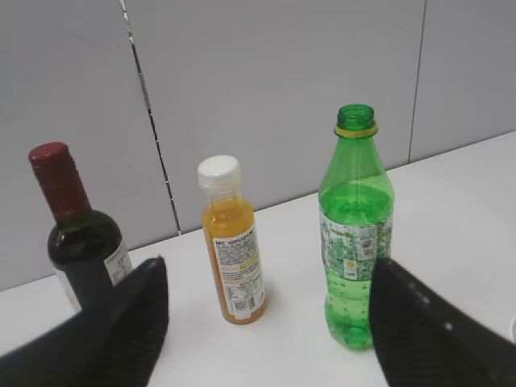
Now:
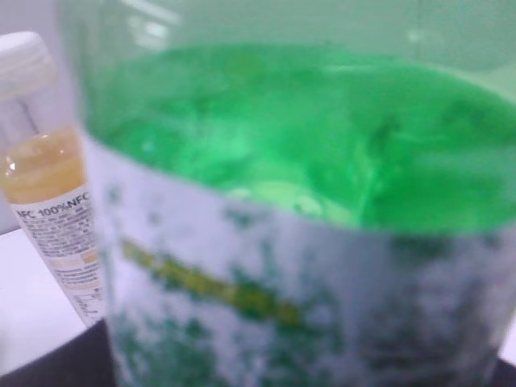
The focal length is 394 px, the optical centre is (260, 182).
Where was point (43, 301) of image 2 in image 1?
[185, 289]
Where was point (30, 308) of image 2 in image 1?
[178, 293]
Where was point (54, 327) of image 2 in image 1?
[198, 304]
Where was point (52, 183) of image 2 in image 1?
[236, 229]
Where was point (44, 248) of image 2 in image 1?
[222, 260]
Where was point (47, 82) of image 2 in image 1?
[239, 182]
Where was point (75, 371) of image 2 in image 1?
on the gripper
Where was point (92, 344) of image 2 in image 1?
on the gripper
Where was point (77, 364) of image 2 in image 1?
on the gripper
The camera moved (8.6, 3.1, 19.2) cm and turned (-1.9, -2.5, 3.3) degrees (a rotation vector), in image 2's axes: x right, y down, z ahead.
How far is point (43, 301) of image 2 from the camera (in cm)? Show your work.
Match in image 1: (185, 289)
Lens distortion: small
Without the rotation = (185, 289) rotated by (1.9, 2.5, -3.3) degrees = (209, 278)
Shift in x = 209 - 43 = 166 px
Pixels from centre = 209 - 260 = -51 px
Depth = (focal length × move right - pixels from centre × move ahead) / shift = (394 × 8.6 - (-51) × 19.2) / 166 = (3388.4 - (-979.2)) / 166 = 4367.6 / 166 = 26.3 cm
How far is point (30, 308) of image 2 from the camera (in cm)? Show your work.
Match in image 1: (178, 293)
Lens distortion: small
Without the rotation = (178, 293) rotated by (1.9, 2.5, -3.3) degrees = (202, 282)
Shift in x = 202 - 30 = 172 px
Pixels from centre = 202 - 260 = -58 px
Depth = (focal length × move right - pixels from centre × move ahead) / shift = (394 × 8.6 - (-58) × 19.2) / 172 = (3388.4 - (-1113.6)) / 172 = 4502 / 172 = 26.2 cm
